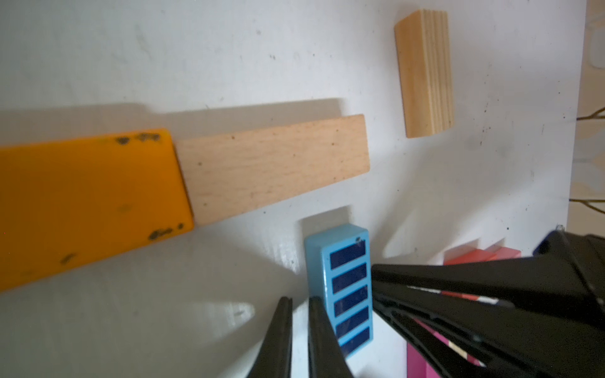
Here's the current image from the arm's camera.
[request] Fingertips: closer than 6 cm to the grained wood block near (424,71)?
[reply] No.
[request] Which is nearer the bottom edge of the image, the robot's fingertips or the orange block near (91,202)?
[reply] The robot's fingertips.
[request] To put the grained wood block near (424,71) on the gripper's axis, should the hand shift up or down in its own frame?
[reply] Up.
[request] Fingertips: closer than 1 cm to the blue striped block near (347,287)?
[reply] No.
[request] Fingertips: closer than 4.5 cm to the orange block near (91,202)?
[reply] No.
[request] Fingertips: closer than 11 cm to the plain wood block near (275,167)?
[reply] Yes.
